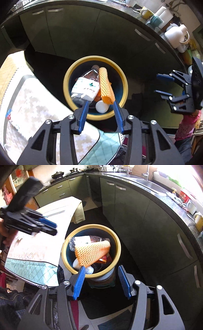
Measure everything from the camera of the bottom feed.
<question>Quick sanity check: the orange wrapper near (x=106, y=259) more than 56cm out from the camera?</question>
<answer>Nope.</answer>
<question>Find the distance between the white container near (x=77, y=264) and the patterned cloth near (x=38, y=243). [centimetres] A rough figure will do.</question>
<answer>They're about 21cm apart.</answer>
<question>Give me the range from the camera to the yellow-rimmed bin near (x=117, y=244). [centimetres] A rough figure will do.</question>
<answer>That's 29cm.</answer>
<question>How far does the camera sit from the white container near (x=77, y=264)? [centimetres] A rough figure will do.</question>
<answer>It's 28cm away.</answer>
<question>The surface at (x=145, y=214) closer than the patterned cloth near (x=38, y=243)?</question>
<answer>Nope.</answer>
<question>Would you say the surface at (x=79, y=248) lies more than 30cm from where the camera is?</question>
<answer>Nope.</answer>
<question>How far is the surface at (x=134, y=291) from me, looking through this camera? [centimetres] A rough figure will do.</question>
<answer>Roughly 7cm.</answer>
